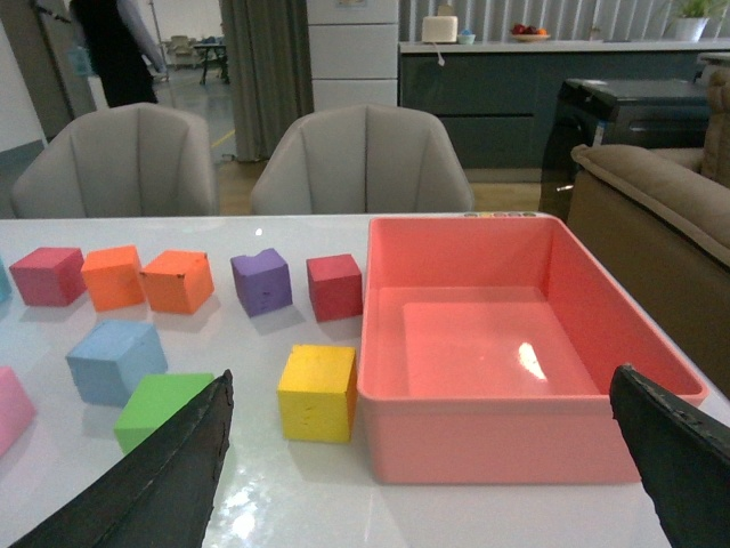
Guess how far pixel x=536, y=227 is from the lens.
A. 29.4 centimeters
B. 116.8 centimeters
C. 58.6 centimeters
C
Could you tell me how far apart pixel x=5, y=475 and pixel x=536, y=227 really are?
A. 61.3 centimeters
B. 123.9 centimeters
A
I'd like the distance from the camera to pixel x=379, y=430.
A. 15.7 centimeters
B. 32.9 centimeters
B
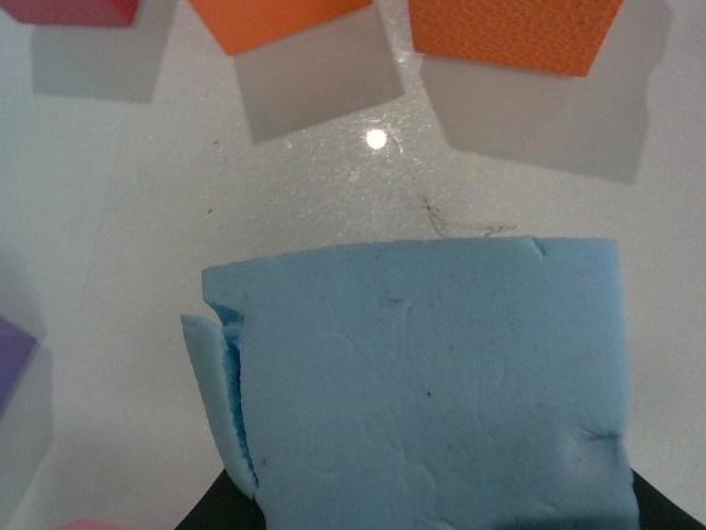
Guess how far pixel x=595, y=492 is from the lens.
A. 6.1 centimeters
B. 3.0 centimeters
C. 1.5 centimeters
A
Could you tell me how far apart pixel x=348, y=164 and pixel x=220, y=522 really are?
A. 13.1 centimeters
B. 7.0 centimeters
A
I'd like the distance from the camera to pixel x=463, y=426.
A. 1.7 centimeters
B. 6.3 centimeters
C. 3.2 centimeters
D. 12.1 centimeters
B
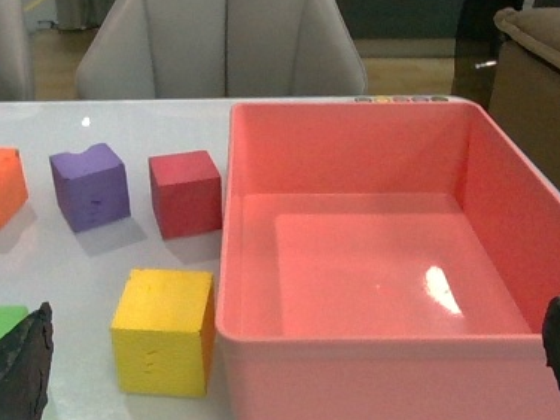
Guess how far pixel x=282, y=20 is from the lens.
A. 72.2 centimeters
B. 101.6 centimeters
C. 51.3 centimeters
D. 143.0 centimeters
B
Could you tell me how far apart pixel x=554, y=341 and pixel x=332, y=315 really are?
A. 38.8 centimeters
B. 80.5 centimeters
C. 9.0 centimeters
D. 18.7 centimeters
A
I'd like the distance from the camera to pixel x=362, y=87.
A. 168.3 centimeters
B. 96.4 centimeters
C. 293.8 centimeters
D. 55.2 centimeters
B
